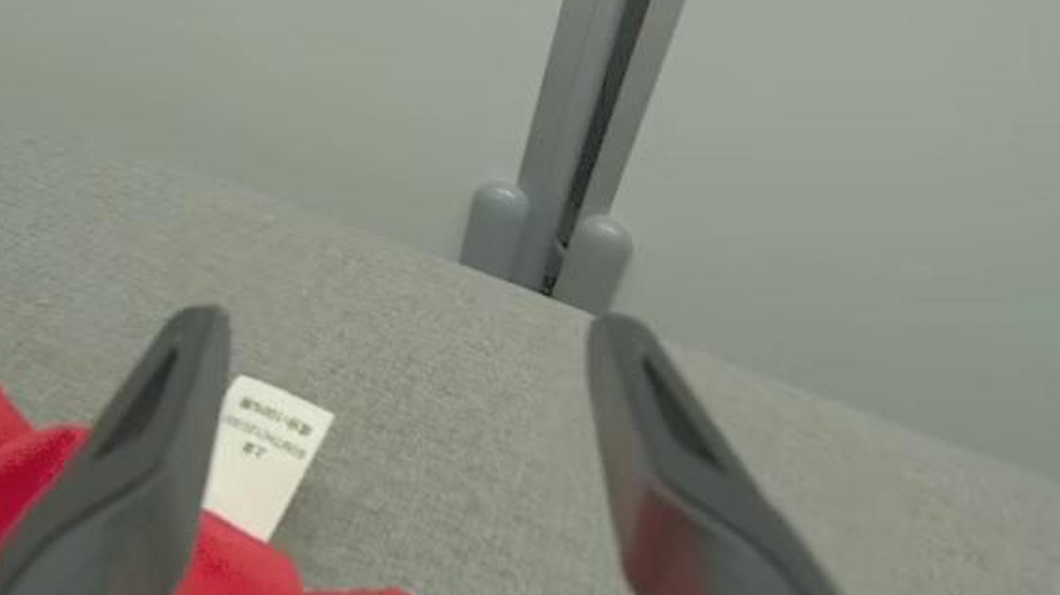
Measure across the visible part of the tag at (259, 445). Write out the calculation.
True size ≈ 3.1 cm
Edges: (223, 519), (287, 391)
Size in pixels = √((287 − 223)² + (519 − 391)²) = 143 px
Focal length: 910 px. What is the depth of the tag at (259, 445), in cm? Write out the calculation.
Distance from the camera = focal length × true size / size in pixels = 910 × 3.1 / 143 = 19.7 cm
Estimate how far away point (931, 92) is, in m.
0.469
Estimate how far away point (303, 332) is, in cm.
28.1
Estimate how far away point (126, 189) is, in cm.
34.1
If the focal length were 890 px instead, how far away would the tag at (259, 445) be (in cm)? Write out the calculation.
Distance from the camera = focal length × true size / size in pixels = 890 × 3.1 / 143 = 19.3 cm
